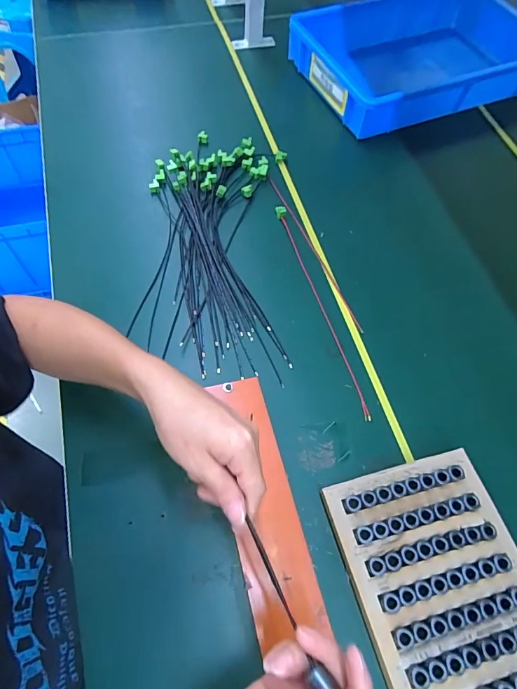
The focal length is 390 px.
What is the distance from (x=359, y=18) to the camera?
0.87 meters

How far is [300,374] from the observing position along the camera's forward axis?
512 millimetres

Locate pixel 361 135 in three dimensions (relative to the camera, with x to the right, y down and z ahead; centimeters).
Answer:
(18.1, -36.7, 75.5)

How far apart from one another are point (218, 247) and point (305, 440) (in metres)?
0.31

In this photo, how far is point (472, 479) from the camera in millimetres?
433

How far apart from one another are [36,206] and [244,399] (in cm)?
107.8

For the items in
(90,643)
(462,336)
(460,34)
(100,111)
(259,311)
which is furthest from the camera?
(460,34)

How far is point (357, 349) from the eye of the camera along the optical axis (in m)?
0.54

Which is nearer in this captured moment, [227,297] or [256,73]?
[227,297]

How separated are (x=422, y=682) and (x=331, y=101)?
2.842 feet

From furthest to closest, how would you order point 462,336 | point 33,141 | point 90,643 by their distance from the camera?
point 33,141 > point 462,336 > point 90,643

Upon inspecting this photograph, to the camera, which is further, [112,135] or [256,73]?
[256,73]

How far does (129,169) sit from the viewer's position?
26.17 inches

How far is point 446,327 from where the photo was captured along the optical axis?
0.63m

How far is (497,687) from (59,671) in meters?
0.38

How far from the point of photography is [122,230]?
0.64 m

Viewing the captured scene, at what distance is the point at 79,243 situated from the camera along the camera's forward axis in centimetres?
63.5

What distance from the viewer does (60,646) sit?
301mm

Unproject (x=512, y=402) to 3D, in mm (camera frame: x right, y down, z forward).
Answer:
(393, 95, 624)

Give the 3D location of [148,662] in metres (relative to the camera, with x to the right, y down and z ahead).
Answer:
(-0.107, 0.309, 0.342)

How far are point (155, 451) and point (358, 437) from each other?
0.24 m

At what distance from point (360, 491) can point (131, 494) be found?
0.25m
